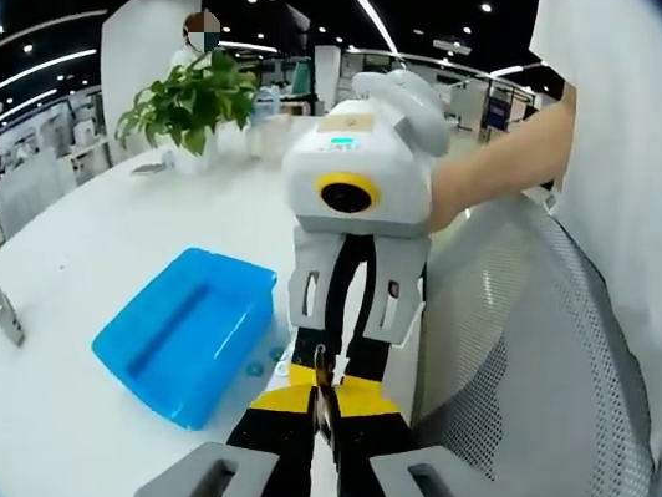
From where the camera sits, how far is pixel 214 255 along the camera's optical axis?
0.881 feet

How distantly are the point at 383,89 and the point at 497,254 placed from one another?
0.745 ft

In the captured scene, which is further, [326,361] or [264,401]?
[326,361]

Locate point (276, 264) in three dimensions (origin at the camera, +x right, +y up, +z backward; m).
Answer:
(-0.072, -0.022, -0.344)

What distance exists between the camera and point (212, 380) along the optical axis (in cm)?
17.1

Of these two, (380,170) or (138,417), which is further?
(138,417)

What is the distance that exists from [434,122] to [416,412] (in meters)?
0.24

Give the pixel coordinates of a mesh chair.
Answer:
(535, 345)

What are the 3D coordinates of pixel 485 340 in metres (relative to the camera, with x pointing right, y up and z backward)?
(0.155, -0.090, -0.216)

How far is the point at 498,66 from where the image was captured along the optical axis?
3.16 m

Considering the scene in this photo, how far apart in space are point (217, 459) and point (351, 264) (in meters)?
0.13

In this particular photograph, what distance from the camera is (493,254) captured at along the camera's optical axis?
253mm

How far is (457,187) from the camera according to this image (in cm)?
20.3

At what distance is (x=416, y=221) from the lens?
0.13m

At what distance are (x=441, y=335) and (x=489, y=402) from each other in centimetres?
10.3

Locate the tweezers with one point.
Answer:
(324, 411)

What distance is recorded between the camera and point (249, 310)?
21.7 cm

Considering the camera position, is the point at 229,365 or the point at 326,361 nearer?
the point at 326,361

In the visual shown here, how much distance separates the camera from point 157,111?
0.47 metres
